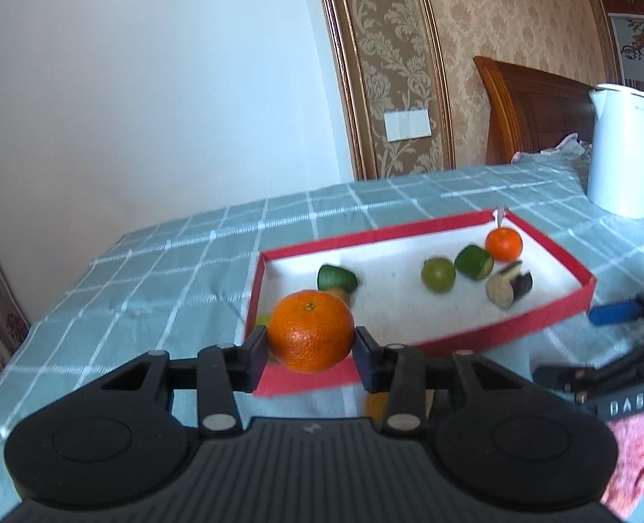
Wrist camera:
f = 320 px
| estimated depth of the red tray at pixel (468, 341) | 20 cm |
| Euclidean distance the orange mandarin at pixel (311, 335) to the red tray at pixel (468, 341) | 14 cm |
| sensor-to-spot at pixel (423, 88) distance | 87 cm |
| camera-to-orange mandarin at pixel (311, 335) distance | 13 cm |
